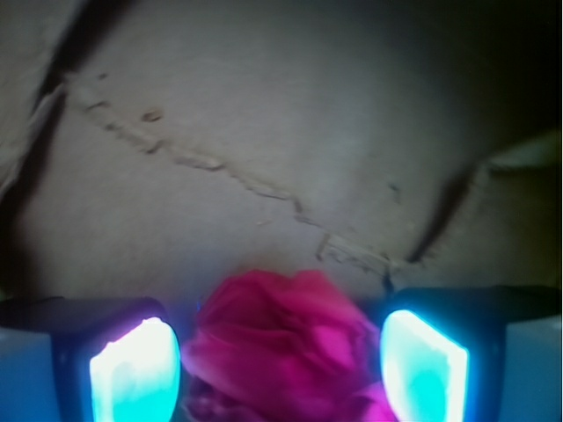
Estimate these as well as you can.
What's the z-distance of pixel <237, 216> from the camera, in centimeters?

7.9

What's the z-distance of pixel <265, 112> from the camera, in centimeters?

7.7

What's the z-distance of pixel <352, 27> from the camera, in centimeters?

7.5

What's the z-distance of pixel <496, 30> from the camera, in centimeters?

7.5

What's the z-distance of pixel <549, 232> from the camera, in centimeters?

8.5

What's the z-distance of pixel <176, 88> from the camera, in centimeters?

7.2

